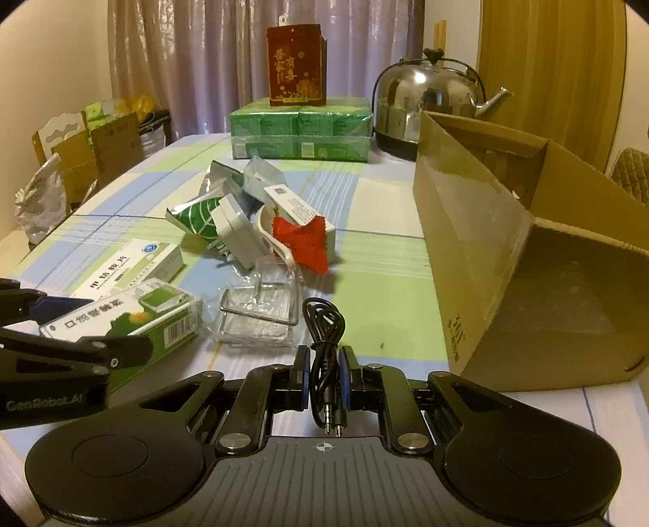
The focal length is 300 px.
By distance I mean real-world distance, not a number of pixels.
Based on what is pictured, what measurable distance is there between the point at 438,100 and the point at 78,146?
1.242 metres

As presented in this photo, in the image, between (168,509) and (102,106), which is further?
(102,106)

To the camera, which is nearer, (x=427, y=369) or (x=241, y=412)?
(x=241, y=412)

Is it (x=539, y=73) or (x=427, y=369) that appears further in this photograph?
(x=539, y=73)

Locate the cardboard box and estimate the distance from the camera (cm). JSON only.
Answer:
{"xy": [478, 251], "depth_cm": 16.2}

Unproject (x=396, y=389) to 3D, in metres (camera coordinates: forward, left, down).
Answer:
(0.080, -0.021, 0.030)

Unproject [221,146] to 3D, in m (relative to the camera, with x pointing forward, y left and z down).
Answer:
(0.613, 0.228, -0.302)

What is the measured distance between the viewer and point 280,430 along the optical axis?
6.67 inches

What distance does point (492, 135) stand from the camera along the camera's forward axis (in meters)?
0.342

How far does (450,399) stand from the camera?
0.071 meters

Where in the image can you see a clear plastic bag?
(259, 312)

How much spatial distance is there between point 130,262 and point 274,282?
150 mm

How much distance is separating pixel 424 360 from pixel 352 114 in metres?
0.428

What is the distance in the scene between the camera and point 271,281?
9.43 inches

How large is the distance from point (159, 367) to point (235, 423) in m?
0.174

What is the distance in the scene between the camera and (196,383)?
0.082 metres

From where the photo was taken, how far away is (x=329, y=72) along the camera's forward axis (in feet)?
4.017

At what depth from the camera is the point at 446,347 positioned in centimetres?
21.4

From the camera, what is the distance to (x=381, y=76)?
1.728ft

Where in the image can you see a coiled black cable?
(324, 336)
